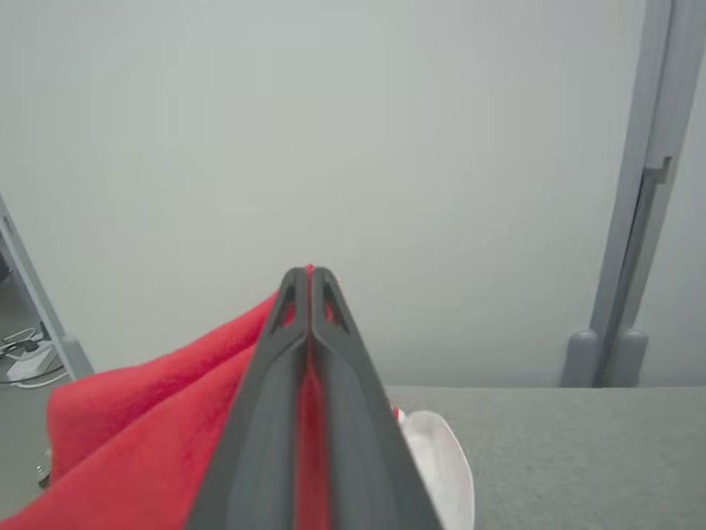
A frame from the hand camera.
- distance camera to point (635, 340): 58.3 cm
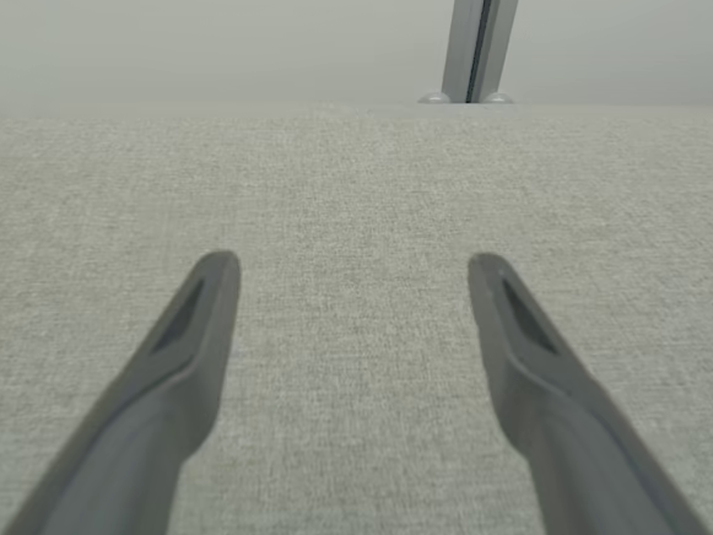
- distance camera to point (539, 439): 7.6 cm
